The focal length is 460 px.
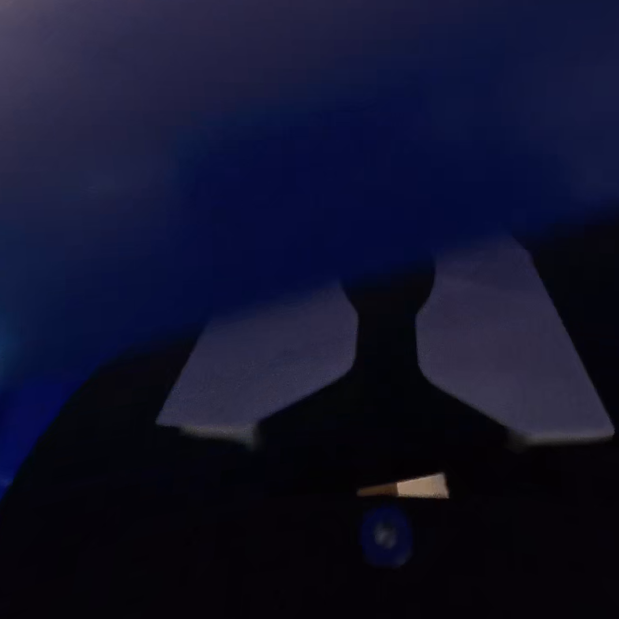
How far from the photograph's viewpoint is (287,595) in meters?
0.052

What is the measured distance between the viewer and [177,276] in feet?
0.285

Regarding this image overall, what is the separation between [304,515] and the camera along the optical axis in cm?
5.7

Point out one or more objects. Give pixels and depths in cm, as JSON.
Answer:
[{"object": "blue bin", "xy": [436, 22], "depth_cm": 4.0}]

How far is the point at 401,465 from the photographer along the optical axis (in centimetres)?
9.6

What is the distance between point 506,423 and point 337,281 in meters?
0.037

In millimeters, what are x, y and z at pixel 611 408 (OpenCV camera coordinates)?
(44, 14, 64)

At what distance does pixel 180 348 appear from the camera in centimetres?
8.2

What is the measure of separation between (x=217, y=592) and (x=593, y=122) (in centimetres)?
6.5

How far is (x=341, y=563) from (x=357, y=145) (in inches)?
1.74

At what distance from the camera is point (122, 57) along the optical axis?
0.224 ft

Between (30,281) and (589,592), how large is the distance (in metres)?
0.073

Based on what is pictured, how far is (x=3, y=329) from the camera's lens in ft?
0.241

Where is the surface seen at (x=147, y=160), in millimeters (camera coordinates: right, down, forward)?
(-17, -17, 52)

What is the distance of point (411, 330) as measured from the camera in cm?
7.9
